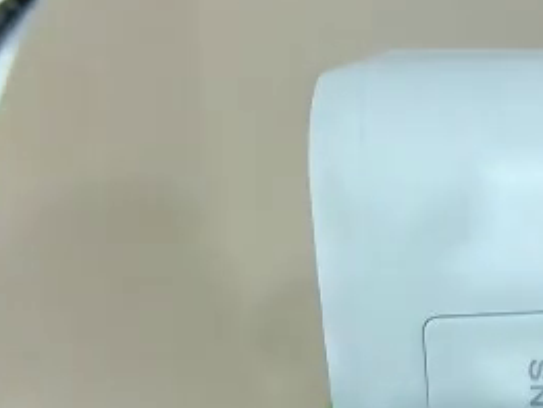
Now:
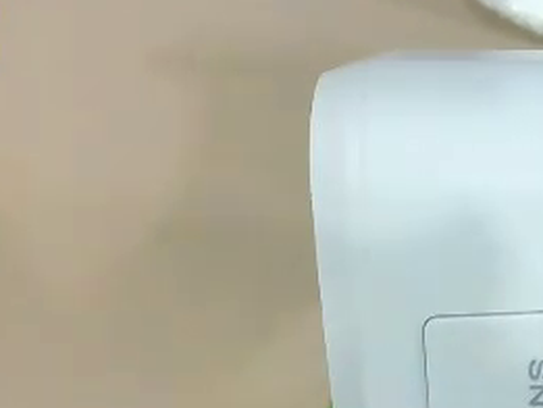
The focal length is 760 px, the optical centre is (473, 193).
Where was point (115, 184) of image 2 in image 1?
[220, 148]
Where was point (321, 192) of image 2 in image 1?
moved
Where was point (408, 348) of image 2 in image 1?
moved
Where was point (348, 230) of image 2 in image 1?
moved
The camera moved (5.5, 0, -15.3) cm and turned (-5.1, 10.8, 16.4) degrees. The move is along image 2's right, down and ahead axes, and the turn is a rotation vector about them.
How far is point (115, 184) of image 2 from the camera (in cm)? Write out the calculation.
Match in image 1: (220, 148)
Lens distortion: too large to triangulate
Depth by eye ≈ 43.4 cm
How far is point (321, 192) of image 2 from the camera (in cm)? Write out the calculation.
Match in image 1: it moved, so can't triangulate
Depth by eye ≈ 10.0 cm
